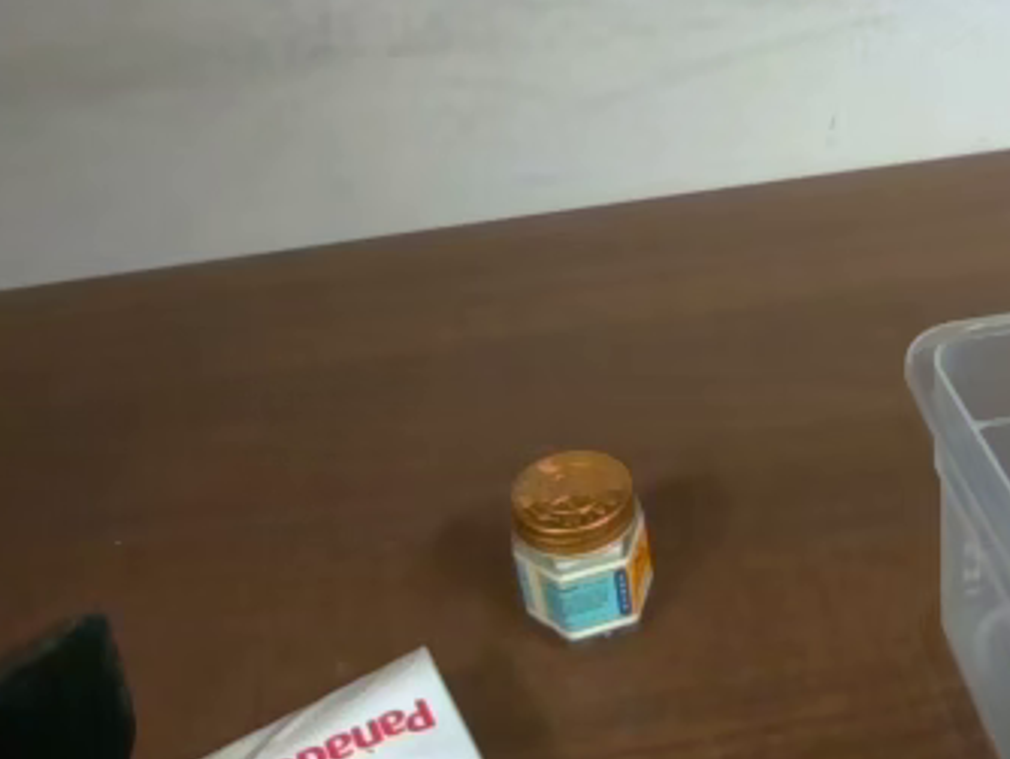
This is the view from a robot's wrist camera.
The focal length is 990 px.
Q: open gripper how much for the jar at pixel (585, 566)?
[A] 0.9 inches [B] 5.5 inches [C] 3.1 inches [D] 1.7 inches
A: D
